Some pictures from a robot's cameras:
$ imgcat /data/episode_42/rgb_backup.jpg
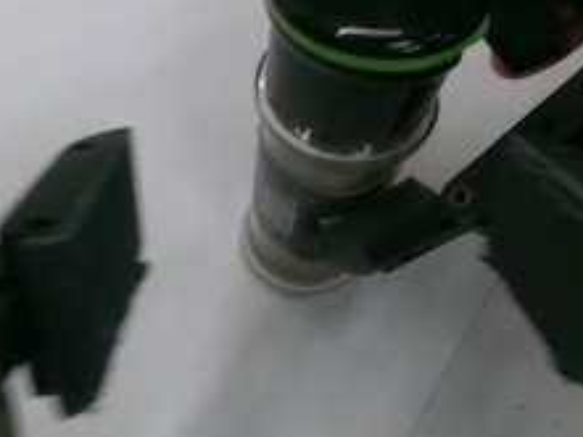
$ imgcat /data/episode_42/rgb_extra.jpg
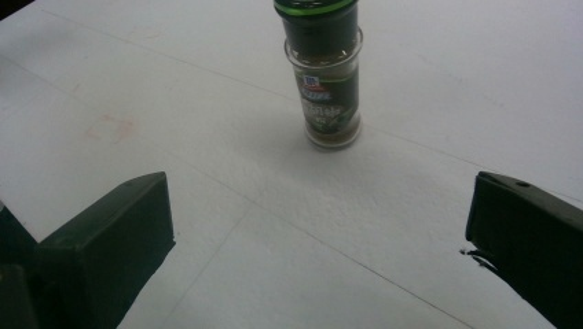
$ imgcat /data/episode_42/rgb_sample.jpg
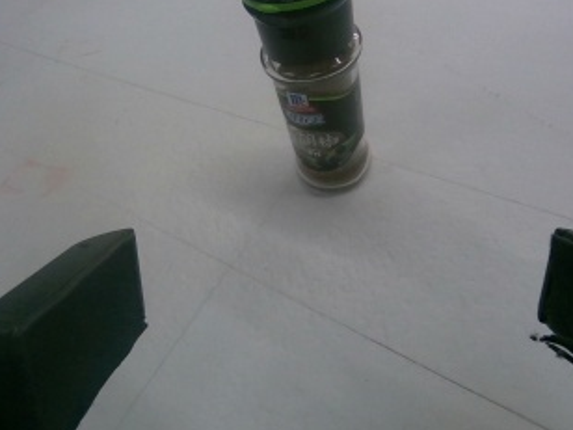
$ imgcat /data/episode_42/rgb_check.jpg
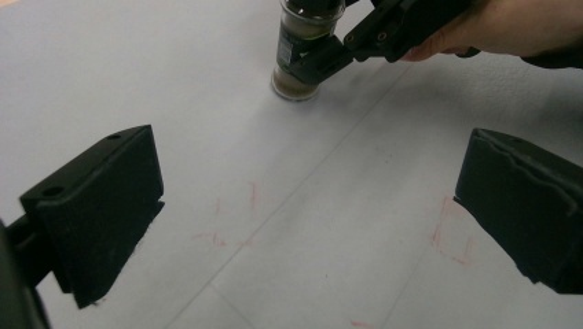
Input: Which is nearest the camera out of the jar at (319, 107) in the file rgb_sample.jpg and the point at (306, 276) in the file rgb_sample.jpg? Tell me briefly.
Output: It's the jar at (319, 107) in the file rgb_sample.jpg.
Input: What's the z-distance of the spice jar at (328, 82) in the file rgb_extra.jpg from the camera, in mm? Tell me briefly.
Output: Around 162 millimetres.
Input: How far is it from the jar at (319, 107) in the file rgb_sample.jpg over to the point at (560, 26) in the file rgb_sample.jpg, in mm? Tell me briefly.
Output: Roughly 201 millimetres.
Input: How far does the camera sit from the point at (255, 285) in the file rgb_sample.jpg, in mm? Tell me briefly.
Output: It's roughly 200 millimetres from the lens.
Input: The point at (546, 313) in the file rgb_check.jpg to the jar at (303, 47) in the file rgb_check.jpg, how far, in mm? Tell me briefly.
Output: They're about 230 millimetres apart.
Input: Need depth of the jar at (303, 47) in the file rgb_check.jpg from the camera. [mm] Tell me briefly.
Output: Somewhere near 197 millimetres.
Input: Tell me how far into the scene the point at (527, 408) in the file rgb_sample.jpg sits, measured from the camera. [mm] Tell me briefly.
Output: 146 millimetres.
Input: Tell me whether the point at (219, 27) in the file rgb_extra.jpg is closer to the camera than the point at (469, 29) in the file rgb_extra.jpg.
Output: no
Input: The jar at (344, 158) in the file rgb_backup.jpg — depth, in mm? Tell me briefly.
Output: Around 122 millimetres.
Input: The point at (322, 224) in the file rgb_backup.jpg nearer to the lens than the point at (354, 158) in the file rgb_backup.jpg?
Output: no
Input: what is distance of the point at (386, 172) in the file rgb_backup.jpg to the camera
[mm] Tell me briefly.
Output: 131 millimetres from the camera.
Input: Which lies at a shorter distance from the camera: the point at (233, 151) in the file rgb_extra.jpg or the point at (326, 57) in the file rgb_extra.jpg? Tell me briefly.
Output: That's the point at (326, 57) in the file rgb_extra.jpg.
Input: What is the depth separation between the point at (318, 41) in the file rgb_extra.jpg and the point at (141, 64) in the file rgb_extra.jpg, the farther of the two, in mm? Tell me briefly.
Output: by 184 millimetres
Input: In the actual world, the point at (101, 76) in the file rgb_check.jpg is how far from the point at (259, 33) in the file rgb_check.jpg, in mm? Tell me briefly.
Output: Somewhere around 139 millimetres.
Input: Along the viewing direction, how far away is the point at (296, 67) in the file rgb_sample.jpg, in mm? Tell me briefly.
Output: 155 millimetres or so.
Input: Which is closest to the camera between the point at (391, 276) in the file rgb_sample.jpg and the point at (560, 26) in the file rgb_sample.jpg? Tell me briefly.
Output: The point at (391, 276) in the file rgb_sample.jpg, it seems.
